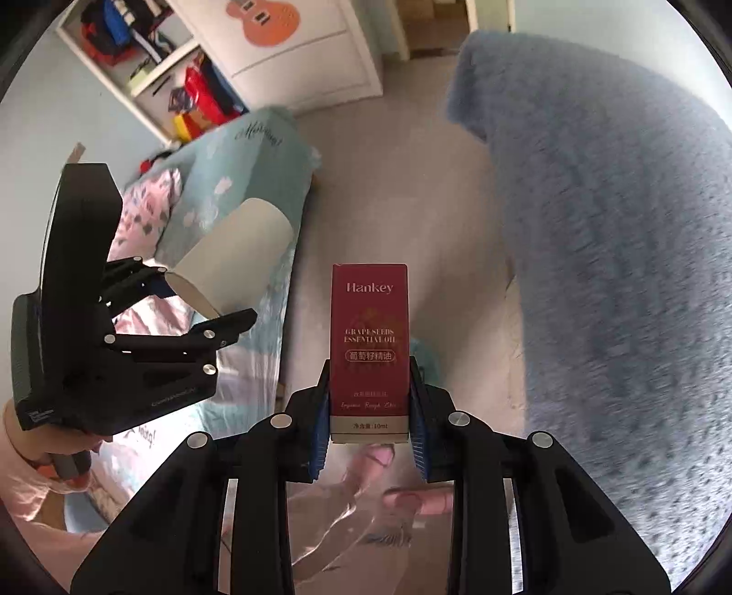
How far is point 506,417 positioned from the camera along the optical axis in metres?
0.721

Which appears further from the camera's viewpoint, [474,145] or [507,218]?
[474,145]

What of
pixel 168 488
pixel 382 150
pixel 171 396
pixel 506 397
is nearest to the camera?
pixel 168 488

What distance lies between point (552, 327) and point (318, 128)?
160.6cm

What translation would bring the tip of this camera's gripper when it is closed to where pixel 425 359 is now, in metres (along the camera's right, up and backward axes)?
(0.126, -0.102, -0.504)

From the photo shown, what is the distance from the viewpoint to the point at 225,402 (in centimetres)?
60.8

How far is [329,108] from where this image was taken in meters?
1.424

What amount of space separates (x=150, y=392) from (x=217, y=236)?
115mm

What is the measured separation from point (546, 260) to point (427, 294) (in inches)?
28.38

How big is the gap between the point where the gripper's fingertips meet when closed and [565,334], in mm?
139

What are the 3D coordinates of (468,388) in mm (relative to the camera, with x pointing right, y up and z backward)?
(294, -270, -783)

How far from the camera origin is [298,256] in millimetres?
1092

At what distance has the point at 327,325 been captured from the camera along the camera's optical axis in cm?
96.7

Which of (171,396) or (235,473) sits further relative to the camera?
(171,396)

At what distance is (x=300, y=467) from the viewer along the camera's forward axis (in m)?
0.062

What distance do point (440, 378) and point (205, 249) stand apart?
539mm

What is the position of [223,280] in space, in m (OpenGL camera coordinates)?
(-0.094, 0.012, -0.160)

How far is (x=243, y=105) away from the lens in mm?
1418

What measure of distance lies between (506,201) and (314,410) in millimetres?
307

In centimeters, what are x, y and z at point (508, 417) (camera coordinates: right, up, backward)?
(41.3, -35.5, -72.1)

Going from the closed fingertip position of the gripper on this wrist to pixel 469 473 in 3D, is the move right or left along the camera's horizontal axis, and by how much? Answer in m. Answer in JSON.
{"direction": "right", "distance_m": 0.022}

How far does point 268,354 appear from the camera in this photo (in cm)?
81.0

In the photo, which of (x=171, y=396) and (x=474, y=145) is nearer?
(x=171, y=396)

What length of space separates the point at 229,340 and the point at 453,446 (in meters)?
0.143

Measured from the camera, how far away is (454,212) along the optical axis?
97.5 cm

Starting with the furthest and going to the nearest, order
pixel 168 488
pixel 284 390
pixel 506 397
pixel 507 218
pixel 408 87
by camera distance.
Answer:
1. pixel 408 87
2. pixel 284 390
3. pixel 506 397
4. pixel 507 218
5. pixel 168 488

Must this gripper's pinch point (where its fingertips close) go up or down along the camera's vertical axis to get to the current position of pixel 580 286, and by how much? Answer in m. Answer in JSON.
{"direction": "up", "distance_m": 0.045}
